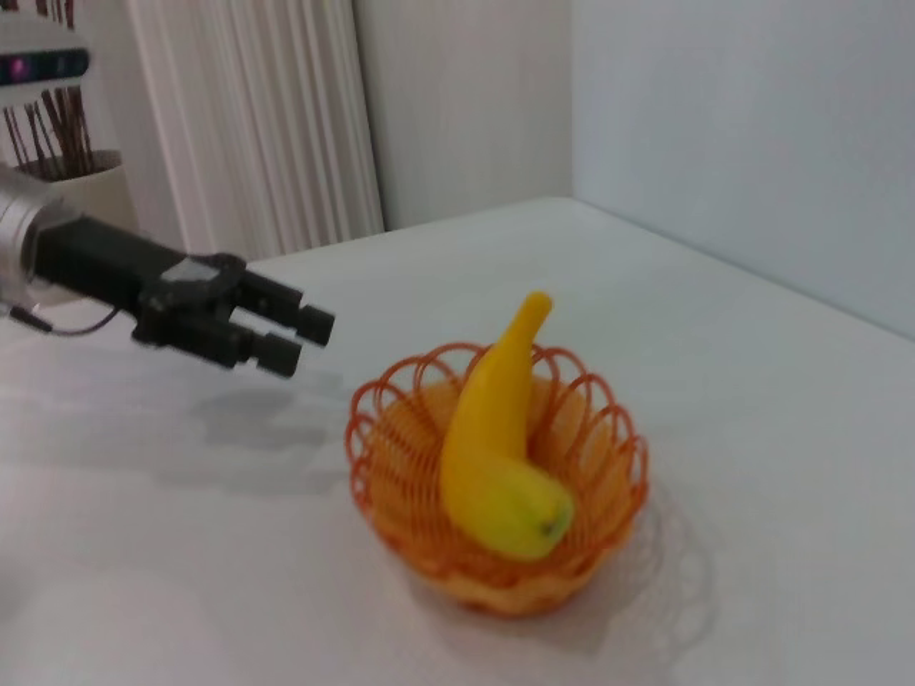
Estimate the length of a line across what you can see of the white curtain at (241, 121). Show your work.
Actual size ≈ 31.8 cm
Opposite edges: (158, 134), (363, 104)
Apparent size = √((363 − 158)² + (134 − 104)²) = 207 px
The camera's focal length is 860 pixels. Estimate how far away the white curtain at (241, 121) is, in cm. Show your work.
Distance from the camera = focal length × actual size ÷ apparent size = 860 × 31.8 ÷ 207 = 132.1 cm
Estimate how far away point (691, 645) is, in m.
0.311
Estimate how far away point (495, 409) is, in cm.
36.2
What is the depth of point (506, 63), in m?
0.919
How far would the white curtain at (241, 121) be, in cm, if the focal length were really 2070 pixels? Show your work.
Distance from the camera = focal length × actual size ÷ apparent size = 2070 × 31.8 ÷ 207 = 318.0 cm
